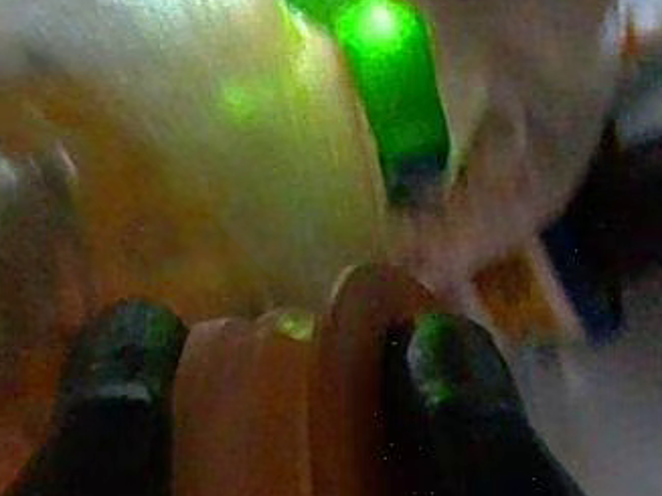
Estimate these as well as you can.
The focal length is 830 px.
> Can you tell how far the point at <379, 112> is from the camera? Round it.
Maybe 0.36 m.
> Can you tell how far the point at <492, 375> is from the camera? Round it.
Maybe 0.08 m.
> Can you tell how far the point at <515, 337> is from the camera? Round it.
Maybe 0.46 m.
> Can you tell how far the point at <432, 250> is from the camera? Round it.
Maybe 0.37 m.
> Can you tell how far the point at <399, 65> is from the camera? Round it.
Maybe 0.36 m.
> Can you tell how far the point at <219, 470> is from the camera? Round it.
Maybe 0.08 m.
